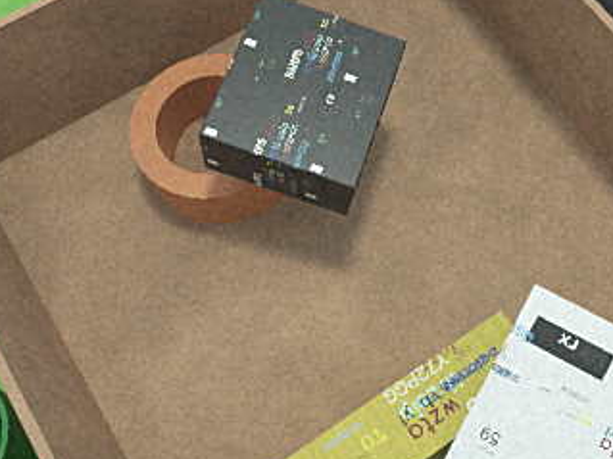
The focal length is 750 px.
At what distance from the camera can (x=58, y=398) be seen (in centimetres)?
44.8

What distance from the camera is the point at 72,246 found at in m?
0.556

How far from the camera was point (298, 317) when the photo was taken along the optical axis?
1.699ft

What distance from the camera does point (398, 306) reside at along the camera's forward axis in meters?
0.512

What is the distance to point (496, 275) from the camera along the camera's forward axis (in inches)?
20.14

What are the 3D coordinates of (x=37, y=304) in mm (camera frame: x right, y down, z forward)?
(-176, 50, 527)

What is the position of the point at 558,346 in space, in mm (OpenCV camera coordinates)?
(126, 59, 361)

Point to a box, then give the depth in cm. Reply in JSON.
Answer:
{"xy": [375, 454], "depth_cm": 38.9}

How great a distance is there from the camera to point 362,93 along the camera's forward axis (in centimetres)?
45.1

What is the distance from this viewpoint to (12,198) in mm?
574

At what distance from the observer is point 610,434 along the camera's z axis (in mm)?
348
